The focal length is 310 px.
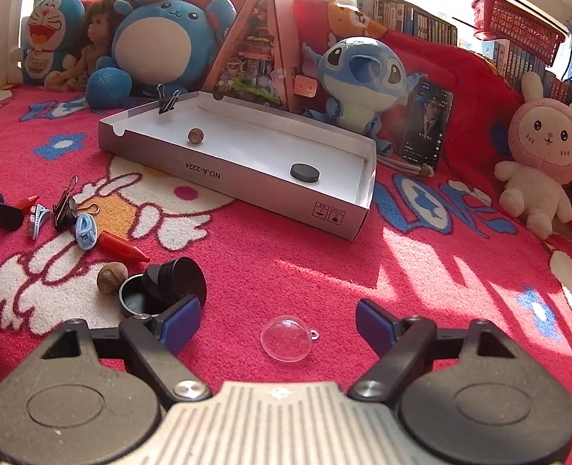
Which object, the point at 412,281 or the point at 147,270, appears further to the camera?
the point at 412,281

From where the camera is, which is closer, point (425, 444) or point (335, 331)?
point (425, 444)

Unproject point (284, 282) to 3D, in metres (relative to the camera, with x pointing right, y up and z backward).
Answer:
(-0.001, -0.035, -0.213)

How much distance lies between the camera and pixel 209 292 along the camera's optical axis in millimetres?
191

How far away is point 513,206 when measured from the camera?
0.403 m

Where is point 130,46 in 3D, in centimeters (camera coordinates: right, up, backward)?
(-27.2, 32.5, -41.7)

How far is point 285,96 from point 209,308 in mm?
395

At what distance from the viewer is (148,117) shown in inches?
14.43

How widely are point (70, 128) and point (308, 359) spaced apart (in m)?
0.408

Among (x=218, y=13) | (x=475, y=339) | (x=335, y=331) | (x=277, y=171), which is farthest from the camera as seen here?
(x=218, y=13)

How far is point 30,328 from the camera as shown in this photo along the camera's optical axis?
0.410 ft

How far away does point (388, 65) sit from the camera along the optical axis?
1.322 ft

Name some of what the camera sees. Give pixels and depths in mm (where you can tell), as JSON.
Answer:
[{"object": "clear plastic dome", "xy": [287, 339]}, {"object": "black case", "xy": [161, 290], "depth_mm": 140}, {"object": "binder clip", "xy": [167, 101], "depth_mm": 383}]

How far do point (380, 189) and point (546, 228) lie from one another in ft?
1.007

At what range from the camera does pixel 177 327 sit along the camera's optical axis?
0.099 metres

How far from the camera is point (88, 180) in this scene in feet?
0.822

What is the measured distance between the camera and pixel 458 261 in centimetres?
27.7

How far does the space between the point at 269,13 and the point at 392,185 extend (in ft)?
1.081
